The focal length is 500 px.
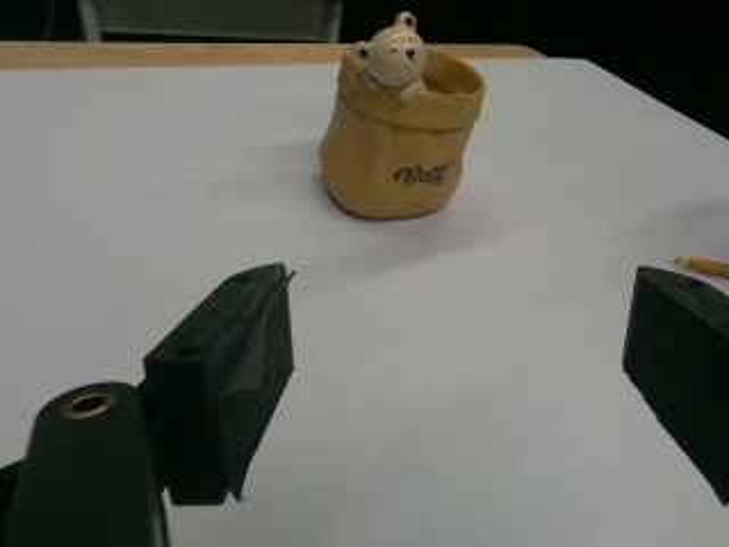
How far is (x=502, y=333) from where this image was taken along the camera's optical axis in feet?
0.777

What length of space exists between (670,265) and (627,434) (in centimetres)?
15.7

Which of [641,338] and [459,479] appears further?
[459,479]

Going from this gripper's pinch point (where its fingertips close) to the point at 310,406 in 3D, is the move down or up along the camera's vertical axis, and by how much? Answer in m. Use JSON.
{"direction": "down", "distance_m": 0.043}

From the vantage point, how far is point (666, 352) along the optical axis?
0.083 m

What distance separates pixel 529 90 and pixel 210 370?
53.1cm

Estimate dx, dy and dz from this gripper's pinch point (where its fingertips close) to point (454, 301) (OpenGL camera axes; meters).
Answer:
(0.026, -0.007, -0.136)

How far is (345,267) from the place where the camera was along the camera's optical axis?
254 millimetres

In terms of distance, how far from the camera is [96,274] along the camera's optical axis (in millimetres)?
223

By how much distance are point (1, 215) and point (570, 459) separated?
273 millimetres

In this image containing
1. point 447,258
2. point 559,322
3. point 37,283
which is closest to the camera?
point 37,283

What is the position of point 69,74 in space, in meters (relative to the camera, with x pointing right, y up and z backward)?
(-0.201, 0.137, -0.358)

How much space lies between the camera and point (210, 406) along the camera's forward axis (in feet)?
0.224

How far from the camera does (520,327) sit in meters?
0.243

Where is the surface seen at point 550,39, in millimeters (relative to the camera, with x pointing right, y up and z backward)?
(427, 537, -1096)

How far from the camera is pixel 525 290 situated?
0.868 ft

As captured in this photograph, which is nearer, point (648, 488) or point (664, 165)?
point (648, 488)

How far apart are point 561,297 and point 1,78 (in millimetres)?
371

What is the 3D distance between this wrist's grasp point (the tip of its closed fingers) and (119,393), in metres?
0.069

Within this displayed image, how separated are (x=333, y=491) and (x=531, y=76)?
20.74 inches

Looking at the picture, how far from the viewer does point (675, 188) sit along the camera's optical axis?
1.301 ft

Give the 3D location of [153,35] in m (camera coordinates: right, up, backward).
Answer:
(-0.642, 0.732, -1.577)

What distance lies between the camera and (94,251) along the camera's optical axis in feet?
0.766

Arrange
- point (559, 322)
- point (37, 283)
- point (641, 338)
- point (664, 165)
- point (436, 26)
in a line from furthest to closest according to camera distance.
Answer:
1. point (436, 26)
2. point (664, 165)
3. point (559, 322)
4. point (37, 283)
5. point (641, 338)

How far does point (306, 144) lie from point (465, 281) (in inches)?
6.06

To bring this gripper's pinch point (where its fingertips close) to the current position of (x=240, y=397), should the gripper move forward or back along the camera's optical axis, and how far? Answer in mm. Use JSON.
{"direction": "back", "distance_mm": 37}

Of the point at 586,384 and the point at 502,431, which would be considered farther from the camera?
the point at 586,384
